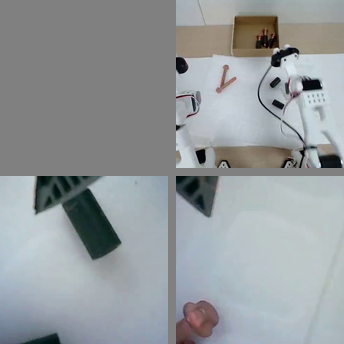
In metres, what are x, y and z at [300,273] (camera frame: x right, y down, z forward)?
(0.046, 0.015, 0.248)

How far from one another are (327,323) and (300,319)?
0.099ft

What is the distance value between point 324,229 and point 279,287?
8.4cm

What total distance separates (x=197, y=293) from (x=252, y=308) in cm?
6.5

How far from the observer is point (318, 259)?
24.6 centimetres

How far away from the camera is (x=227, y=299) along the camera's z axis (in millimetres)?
255

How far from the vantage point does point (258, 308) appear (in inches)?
9.94

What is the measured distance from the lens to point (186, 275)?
0.258 meters

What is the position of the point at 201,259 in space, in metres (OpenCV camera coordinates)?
(-0.065, -0.001, 0.257)

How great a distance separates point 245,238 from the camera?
0.252 metres

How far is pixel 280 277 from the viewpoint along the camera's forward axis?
0.250 m

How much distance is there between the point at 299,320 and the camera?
0.249 meters

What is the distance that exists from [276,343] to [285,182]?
0.597ft

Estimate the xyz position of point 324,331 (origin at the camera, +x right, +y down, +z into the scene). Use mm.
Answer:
(72, 80, 247)

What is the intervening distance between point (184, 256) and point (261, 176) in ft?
0.414

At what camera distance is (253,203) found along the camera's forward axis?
251mm

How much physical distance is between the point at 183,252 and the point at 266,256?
9.4cm

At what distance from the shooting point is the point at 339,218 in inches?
9.58
